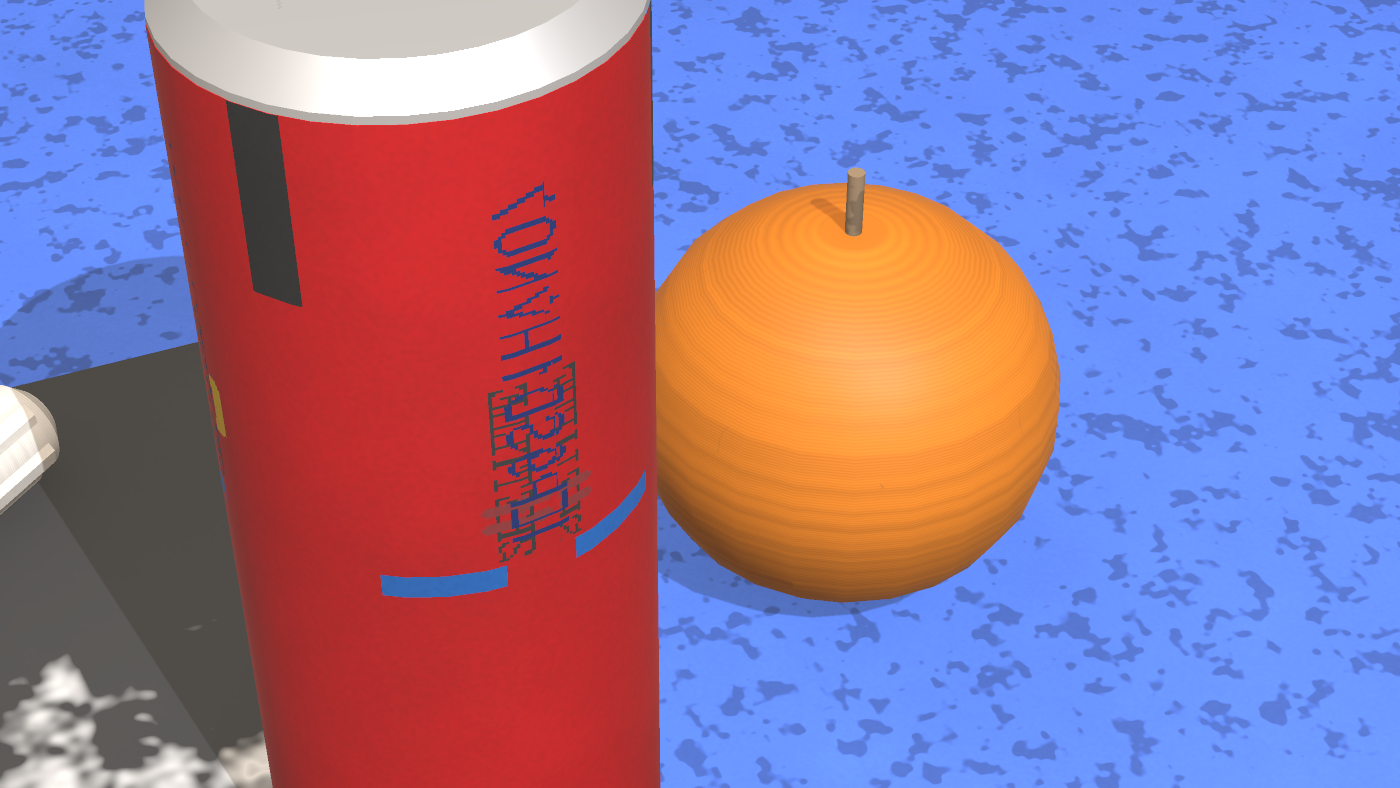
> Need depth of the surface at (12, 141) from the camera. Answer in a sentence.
I'd say 46.5 centimetres.
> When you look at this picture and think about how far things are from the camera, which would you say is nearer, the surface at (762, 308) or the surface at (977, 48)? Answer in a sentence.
The surface at (762, 308) is closest.
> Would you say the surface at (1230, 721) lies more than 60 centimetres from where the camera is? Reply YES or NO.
NO
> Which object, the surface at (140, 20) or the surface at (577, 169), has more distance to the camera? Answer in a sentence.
The farther one is the surface at (140, 20).
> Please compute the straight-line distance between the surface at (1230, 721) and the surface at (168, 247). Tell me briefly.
Approximately 21.3 centimetres.
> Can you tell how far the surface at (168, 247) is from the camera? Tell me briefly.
Maybe 43.8 centimetres.
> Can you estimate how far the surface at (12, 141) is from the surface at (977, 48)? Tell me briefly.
roughly 19.8 centimetres
